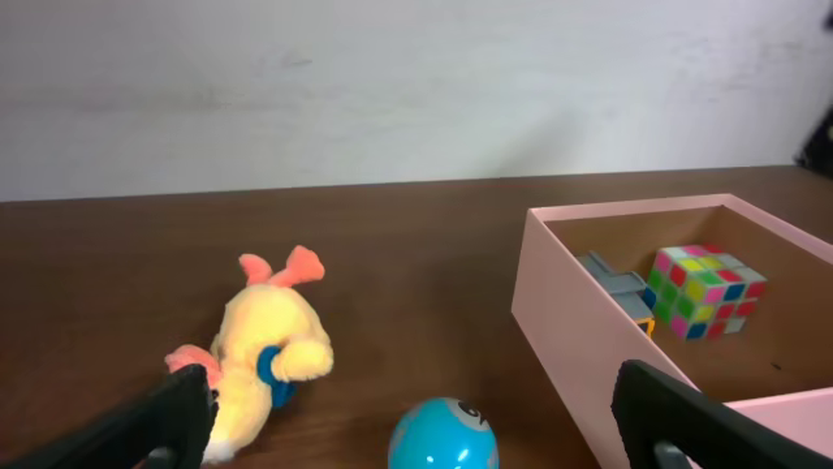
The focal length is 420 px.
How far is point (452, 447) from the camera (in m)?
0.206
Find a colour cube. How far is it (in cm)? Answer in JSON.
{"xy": [704, 291], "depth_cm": 32.8}
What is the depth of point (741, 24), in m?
0.600
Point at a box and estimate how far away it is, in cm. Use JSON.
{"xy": [762, 370], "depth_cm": 32.5}
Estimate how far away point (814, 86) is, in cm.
66.4
